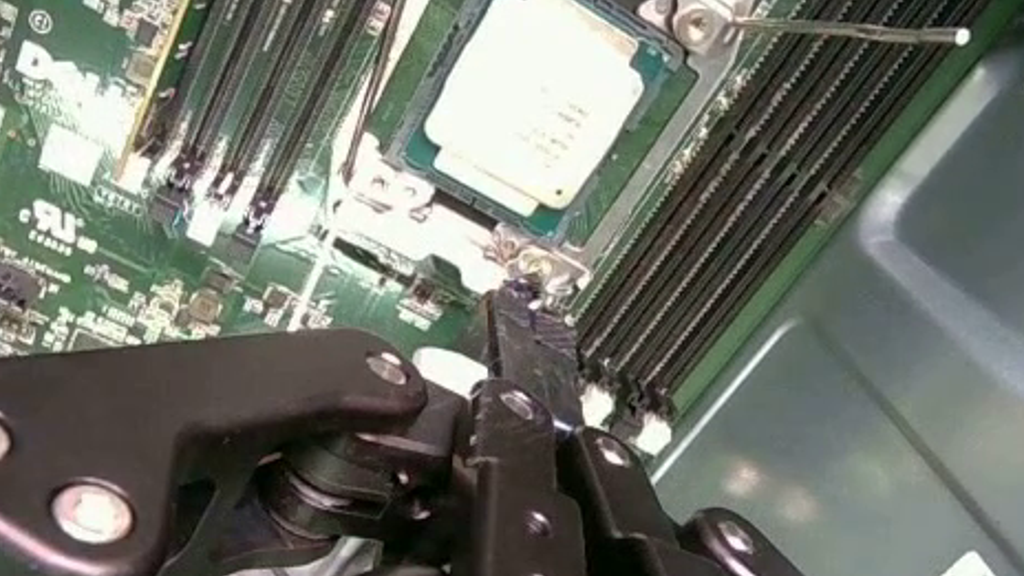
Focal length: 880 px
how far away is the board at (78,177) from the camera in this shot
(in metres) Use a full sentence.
The board at (78,177) appears at a camera distance of 0.222 m.
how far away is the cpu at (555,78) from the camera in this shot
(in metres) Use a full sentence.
The cpu at (555,78) appears at a camera distance of 0.205 m.
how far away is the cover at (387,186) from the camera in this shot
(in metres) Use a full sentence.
The cover at (387,186) appears at a camera distance of 0.219 m.
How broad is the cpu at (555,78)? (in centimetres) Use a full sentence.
Side to side, the width of the cpu at (555,78) is about 4.3 cm.
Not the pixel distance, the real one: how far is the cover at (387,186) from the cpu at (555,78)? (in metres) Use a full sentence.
From the cover at (387,186) to the cpu at (555,78) it is 0.048 m.
